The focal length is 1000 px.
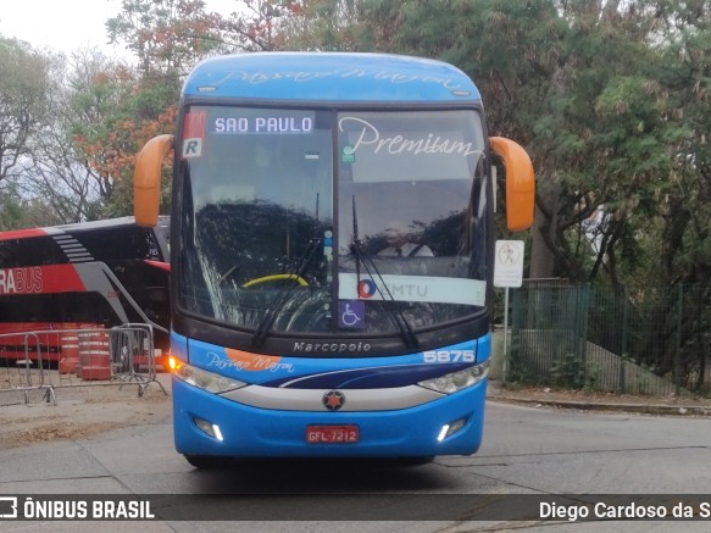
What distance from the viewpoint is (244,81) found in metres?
8.42

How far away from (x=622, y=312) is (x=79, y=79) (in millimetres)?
31853

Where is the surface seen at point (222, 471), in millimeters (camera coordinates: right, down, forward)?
(-1274, 1963, 9615)

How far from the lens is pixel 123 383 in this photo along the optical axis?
55.8ft

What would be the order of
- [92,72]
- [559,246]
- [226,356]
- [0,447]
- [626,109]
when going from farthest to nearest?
[92,72], [559,246], [626,109], [0,447], [226,356]

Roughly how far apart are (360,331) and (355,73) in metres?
2.24

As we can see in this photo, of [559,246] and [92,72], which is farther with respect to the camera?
[92,72]

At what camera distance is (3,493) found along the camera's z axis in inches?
344

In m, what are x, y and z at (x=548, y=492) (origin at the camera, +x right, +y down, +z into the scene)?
(1.65, 1.93, 8.58)

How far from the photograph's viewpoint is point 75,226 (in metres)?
25.8

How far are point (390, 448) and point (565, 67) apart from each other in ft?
41.6

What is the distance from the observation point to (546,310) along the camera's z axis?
65.6 ft

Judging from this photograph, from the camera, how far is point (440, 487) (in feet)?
29.0

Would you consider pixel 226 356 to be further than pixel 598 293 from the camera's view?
No

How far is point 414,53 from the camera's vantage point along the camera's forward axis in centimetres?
1946

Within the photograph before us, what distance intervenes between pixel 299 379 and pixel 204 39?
20.9 metres

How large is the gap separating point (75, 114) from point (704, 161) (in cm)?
3132

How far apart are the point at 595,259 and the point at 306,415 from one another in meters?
23.3

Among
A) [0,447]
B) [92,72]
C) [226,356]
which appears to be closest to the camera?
[226,356]

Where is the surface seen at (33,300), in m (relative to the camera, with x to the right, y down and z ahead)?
(-8.80, 0.93, 27.44)

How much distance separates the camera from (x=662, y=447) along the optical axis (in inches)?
453

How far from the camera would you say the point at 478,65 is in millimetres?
18756

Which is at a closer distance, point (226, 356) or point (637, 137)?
point (226, 356)
